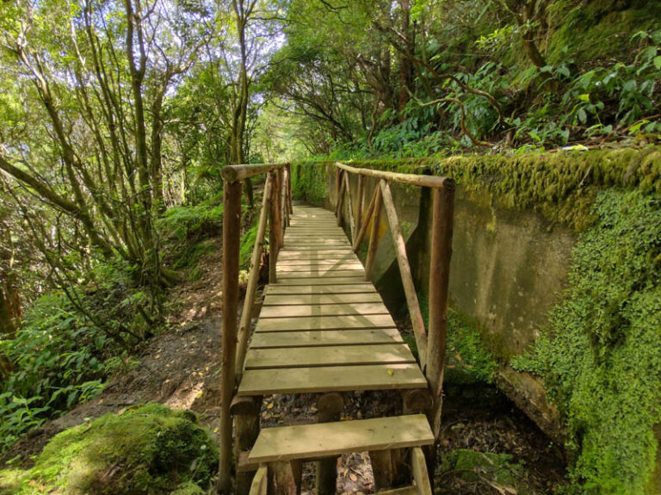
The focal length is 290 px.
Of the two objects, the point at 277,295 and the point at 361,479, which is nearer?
the point at 361,479

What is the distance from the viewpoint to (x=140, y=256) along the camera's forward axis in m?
5.62

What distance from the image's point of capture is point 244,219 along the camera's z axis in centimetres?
769

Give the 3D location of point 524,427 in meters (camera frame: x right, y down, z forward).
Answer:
(1.32, 1.22, 2.00)

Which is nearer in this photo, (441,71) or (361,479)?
(361,479)

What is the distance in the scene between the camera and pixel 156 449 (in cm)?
175

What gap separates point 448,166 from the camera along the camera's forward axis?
2.57 m

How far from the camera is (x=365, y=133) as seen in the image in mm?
9516

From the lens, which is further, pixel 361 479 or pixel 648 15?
pixel 648 15

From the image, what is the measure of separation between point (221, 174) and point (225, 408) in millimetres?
1231

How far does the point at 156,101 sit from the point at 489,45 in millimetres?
7811

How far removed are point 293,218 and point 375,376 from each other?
5.01m

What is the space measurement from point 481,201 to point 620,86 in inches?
66.7

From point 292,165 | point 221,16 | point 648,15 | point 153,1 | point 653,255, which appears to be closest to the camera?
point 653,255

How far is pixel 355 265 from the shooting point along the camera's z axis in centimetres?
351

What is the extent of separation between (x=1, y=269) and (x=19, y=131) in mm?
4101

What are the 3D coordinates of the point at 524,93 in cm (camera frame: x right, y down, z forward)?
(258, -205, 392)

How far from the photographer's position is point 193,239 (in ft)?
25.2

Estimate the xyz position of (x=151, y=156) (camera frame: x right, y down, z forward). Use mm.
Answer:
(-4038, -2053, 6637)

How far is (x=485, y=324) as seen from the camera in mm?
2197

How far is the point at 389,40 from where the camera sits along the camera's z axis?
627 centimetres

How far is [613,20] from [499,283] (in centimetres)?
360

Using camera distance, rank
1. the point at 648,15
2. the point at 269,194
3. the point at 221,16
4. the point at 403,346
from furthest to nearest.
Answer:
the point at 221,16 > the point at 648,15 > the point at 269,194 > the point at 403,346
